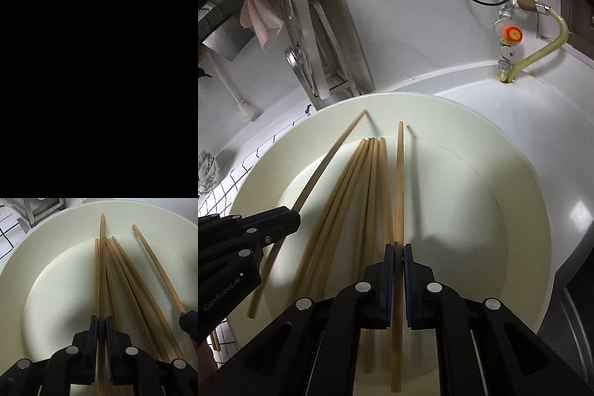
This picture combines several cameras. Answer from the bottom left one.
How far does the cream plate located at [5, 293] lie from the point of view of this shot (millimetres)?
About 130 millimetres
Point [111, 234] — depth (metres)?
About 0.208 metres
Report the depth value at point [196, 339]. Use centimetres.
About 11.8 centimetres
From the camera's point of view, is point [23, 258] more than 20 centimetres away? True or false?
False
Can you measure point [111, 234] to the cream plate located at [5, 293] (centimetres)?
About 15.9 centimetres
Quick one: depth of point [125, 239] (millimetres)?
About 211 millimetres
